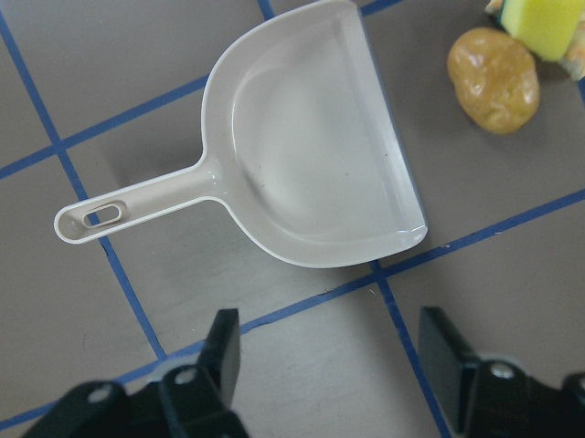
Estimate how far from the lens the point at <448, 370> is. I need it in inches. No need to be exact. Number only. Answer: 5
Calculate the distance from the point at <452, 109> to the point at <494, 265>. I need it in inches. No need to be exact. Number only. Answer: 6
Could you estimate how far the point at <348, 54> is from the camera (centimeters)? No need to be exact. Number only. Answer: 39
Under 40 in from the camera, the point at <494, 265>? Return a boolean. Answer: True
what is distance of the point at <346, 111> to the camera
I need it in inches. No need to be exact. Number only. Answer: 16
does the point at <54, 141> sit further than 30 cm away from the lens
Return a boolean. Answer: True
